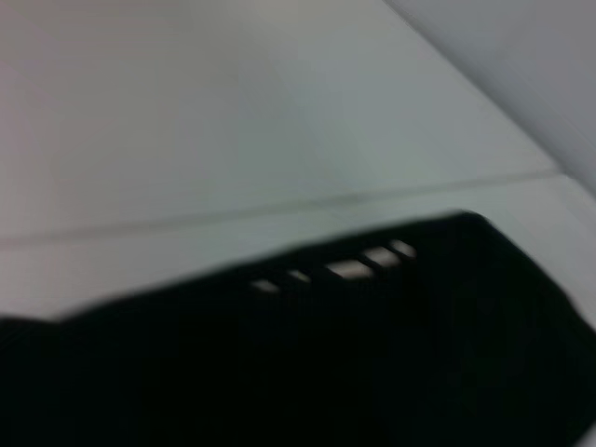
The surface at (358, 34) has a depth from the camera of 33.6 inches.
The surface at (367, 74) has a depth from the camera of 30.1 inches.
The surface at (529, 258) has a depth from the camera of 23.7 inches.
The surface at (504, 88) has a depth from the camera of 35.8 inches.
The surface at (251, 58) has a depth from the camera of 25.3 inches.
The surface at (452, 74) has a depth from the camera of 36.5 inches.
